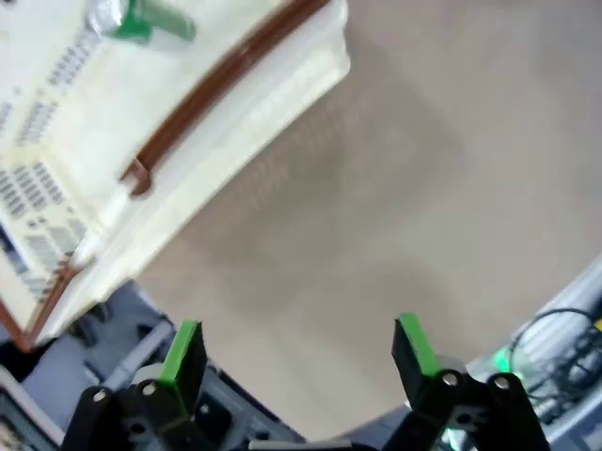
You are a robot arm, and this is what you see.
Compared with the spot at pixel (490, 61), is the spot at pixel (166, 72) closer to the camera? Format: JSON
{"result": false}
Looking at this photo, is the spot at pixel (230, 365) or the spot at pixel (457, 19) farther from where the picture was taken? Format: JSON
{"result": "spot at pixel (230, 365)"}
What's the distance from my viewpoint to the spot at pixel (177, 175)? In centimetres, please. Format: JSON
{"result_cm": 19.1}
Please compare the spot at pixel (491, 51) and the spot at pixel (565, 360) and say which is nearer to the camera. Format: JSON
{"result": "spot at pixel (491, 51)"}
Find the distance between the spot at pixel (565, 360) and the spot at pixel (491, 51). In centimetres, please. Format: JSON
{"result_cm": 58.6}
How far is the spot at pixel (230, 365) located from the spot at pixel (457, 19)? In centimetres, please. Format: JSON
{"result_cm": 50.3}
